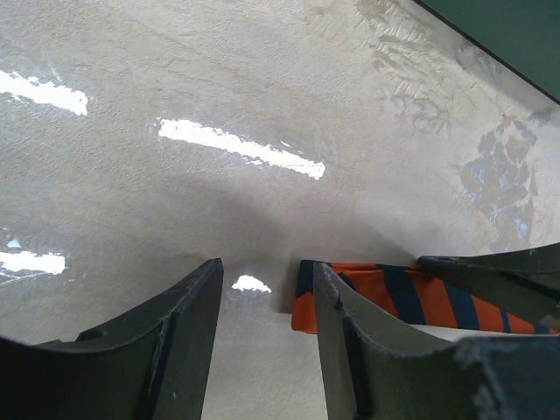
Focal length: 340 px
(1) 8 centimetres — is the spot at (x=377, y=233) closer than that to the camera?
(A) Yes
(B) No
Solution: (B) No
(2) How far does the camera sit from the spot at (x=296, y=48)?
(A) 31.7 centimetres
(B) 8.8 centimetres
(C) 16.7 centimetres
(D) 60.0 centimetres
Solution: (C) 16.7 centimetres
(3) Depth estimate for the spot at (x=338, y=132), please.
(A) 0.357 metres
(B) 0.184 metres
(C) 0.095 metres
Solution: (B) 0.184 metres
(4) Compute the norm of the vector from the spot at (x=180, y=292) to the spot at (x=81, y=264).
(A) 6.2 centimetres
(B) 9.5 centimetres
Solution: (A) 6.2 centimetres
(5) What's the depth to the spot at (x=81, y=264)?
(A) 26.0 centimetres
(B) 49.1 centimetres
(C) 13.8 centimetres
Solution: (C) 13.8 centimetres
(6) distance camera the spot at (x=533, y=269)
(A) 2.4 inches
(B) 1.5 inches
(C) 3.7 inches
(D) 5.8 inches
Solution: (D) 5.8 inches
